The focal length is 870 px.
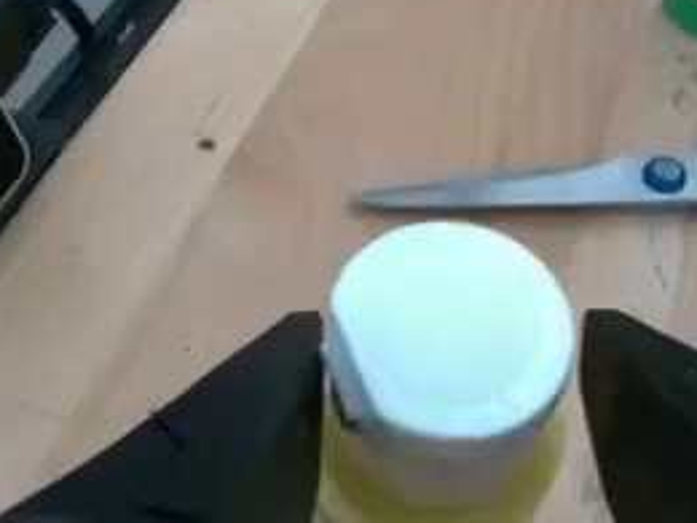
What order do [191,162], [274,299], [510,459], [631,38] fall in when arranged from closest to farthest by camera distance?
[510,459]
[274,299]
[191,162]
[631,38]

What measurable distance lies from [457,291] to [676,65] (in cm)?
18.8

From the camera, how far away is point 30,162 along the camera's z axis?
8.96 inches

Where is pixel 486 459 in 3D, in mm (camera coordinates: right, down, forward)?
(15, 21, 93)

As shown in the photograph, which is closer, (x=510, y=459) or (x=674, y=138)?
(x=510, y=459)

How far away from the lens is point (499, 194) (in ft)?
0.729

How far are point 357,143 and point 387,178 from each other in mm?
15

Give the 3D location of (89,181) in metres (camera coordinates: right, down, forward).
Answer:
(-0.069, -0.022, 0.231)

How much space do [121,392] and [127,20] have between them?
0.414 ft

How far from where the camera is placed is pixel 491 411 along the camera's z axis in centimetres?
8.9

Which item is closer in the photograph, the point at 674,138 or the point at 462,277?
the point at 462,277

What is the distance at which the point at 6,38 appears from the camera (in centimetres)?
21.8

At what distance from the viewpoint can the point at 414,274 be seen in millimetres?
98

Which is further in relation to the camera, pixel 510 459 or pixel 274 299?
pixel 274 299

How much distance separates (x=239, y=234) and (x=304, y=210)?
0.018m

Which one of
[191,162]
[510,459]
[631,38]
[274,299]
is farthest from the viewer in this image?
[631,38]

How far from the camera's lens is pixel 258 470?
2.82 inches

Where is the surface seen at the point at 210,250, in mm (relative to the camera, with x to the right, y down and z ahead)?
(-34, -3, 218)

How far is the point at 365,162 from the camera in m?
0.234

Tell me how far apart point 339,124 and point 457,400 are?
16.1 cm

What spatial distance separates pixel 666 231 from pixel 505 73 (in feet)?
0.220

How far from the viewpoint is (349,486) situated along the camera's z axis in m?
0.106

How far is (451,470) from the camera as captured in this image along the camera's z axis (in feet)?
0.308
